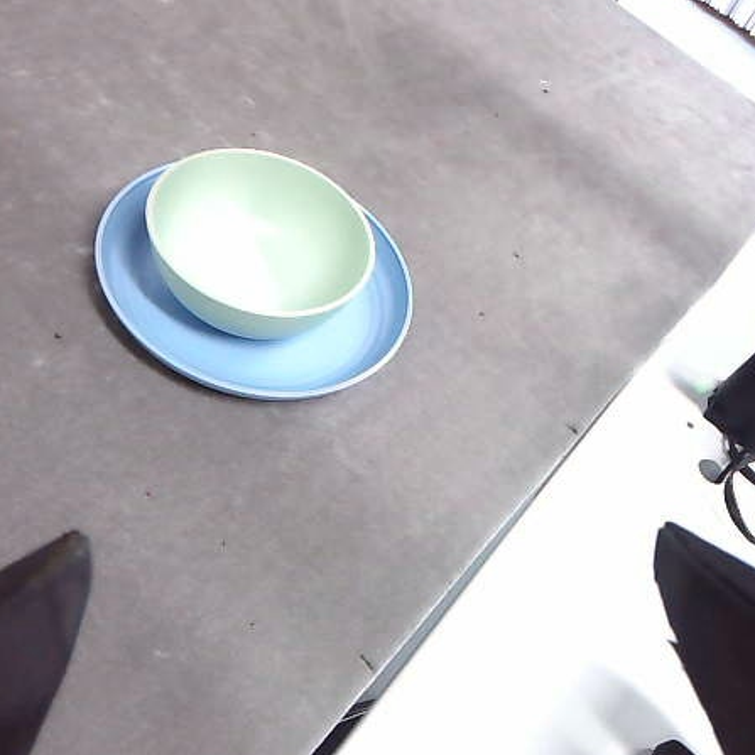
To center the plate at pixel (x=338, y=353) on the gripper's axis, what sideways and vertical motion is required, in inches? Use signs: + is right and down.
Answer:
-1.0, 3.6
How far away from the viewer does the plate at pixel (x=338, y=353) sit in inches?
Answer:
19.1
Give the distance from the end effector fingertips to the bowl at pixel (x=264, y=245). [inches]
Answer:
16.4
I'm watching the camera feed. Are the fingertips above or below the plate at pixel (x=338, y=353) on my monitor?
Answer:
Below
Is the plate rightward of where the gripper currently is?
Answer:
No
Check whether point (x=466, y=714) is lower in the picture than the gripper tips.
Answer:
Yes
